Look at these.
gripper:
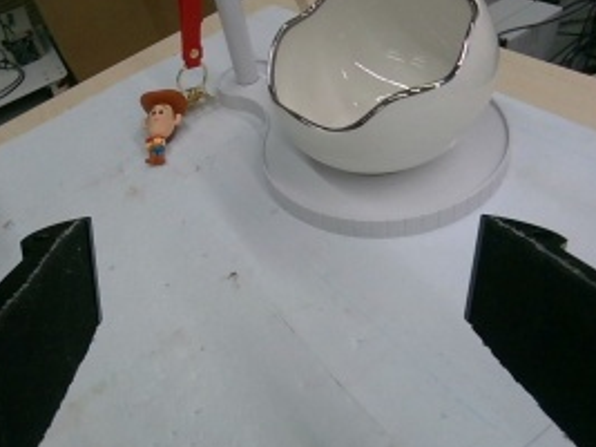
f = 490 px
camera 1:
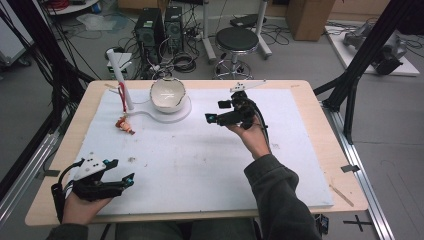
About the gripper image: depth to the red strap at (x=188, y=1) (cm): 35.6
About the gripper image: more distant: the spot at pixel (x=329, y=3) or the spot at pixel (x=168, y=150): spot at pixel (x=168, y=150)
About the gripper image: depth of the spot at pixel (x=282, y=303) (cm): 28.1
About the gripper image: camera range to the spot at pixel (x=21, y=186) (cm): 40.0
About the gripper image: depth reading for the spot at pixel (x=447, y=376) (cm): 24.4
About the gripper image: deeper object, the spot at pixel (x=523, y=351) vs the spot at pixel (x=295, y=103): spot at pixel (x=295, y=103)
